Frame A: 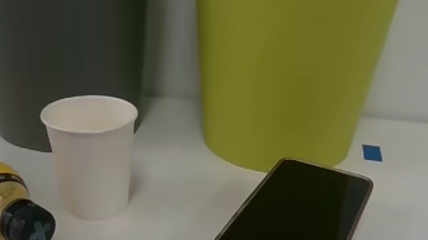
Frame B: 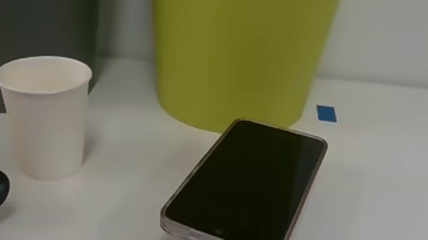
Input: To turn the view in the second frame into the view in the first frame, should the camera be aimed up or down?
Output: Up
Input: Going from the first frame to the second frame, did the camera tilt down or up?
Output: Down
